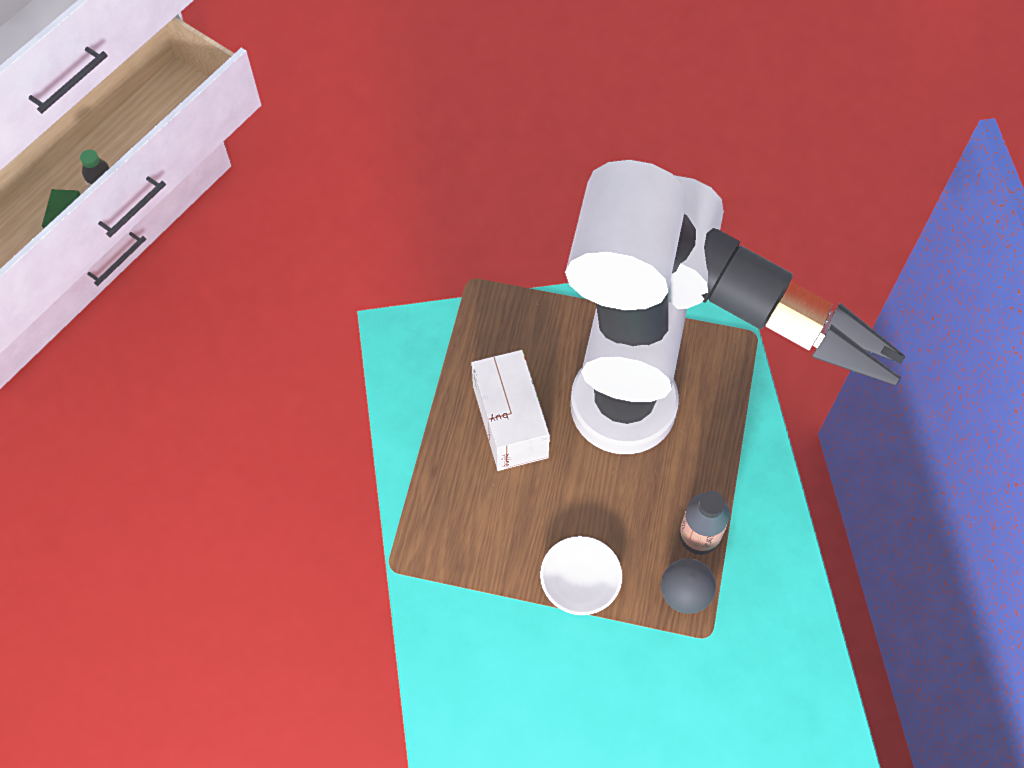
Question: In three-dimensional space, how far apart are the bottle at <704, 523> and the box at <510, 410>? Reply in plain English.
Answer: Just about 0.28 m.

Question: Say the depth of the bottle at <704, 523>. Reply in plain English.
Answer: It's 1.51 m away.

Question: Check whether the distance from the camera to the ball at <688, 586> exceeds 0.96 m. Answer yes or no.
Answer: Yes

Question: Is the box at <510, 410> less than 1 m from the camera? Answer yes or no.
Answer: No

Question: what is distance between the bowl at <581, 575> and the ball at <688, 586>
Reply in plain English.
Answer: 0.14 m

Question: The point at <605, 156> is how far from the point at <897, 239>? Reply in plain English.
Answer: I get 0.64 m.

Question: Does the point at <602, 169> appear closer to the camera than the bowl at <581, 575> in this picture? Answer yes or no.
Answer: Yes

